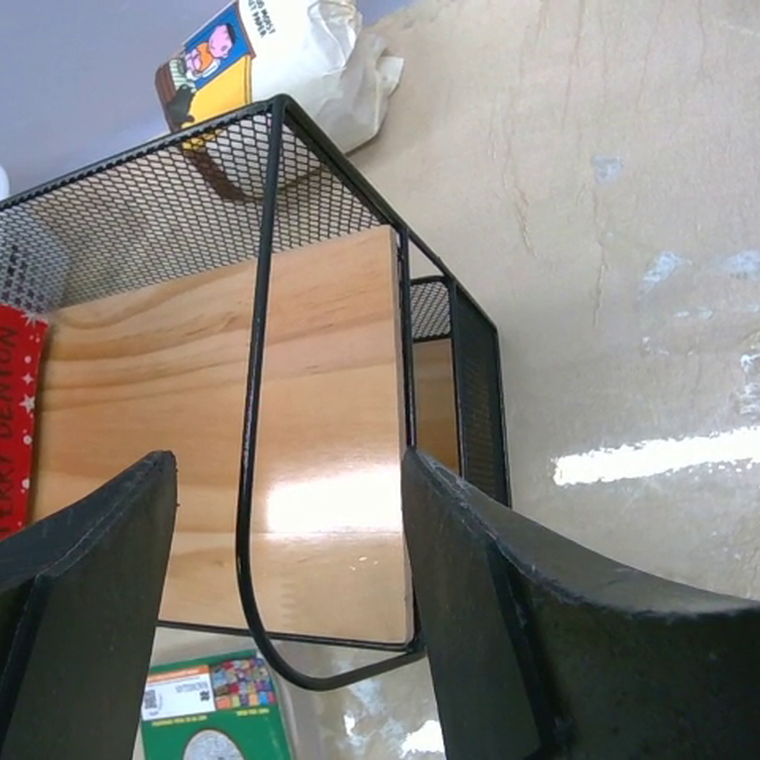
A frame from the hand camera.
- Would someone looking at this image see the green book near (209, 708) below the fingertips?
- yes
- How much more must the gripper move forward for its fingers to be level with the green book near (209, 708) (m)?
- 0.016 m
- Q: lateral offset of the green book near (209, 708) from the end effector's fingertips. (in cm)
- left 5.1 cm
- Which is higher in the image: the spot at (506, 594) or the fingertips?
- the fingertips
